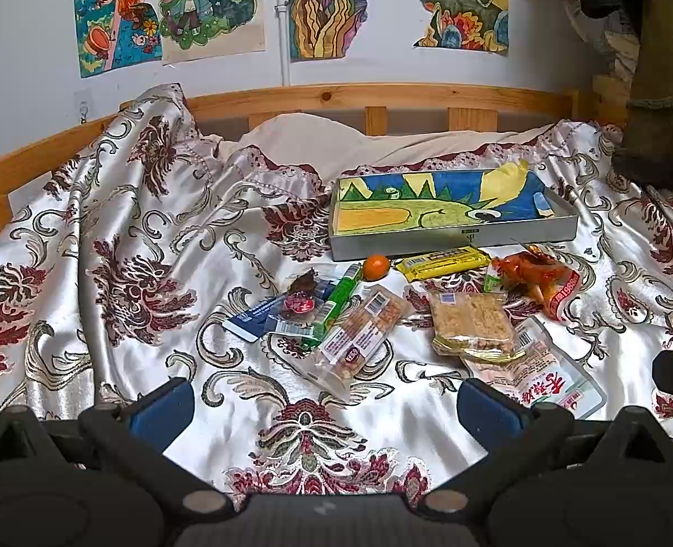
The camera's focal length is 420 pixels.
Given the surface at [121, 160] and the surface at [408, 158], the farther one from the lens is the surface at [408, 158].
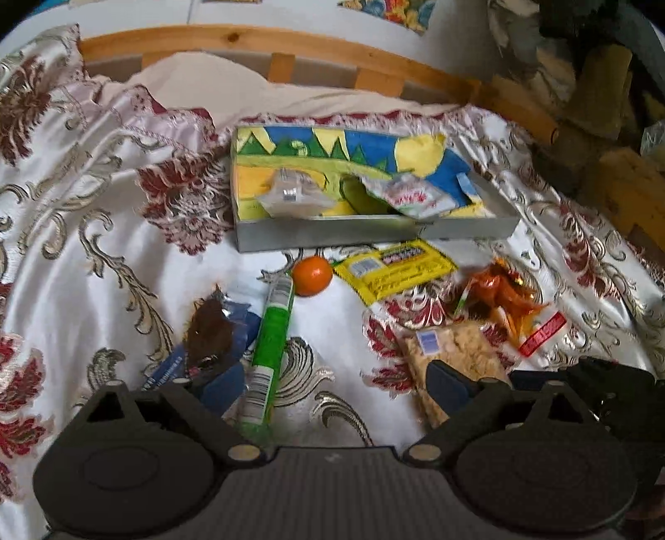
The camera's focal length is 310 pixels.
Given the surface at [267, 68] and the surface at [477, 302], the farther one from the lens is the surface at [267, 68].
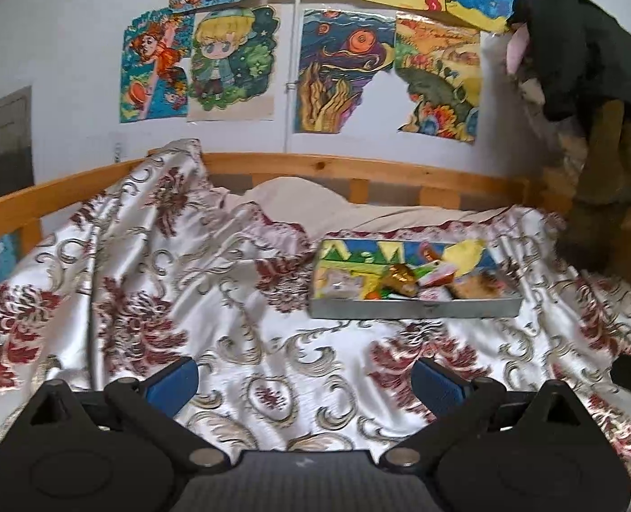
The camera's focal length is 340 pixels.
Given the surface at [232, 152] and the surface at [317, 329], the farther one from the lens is the surface at [232, 152].
